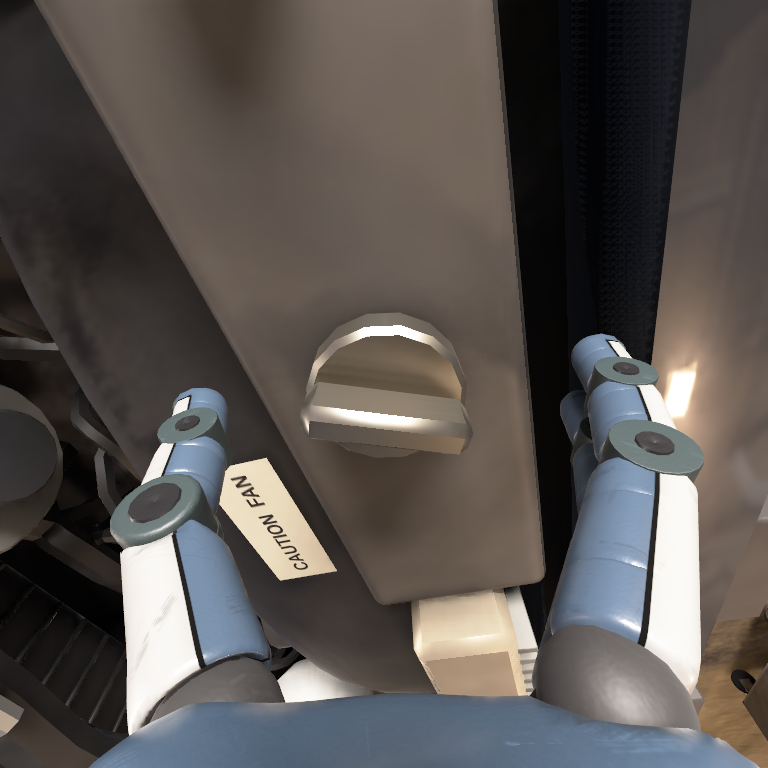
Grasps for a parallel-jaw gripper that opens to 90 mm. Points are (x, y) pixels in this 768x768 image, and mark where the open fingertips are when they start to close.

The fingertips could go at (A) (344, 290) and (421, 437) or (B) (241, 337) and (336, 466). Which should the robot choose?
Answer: A

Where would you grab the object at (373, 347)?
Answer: [[269, 359], [499, 392]]

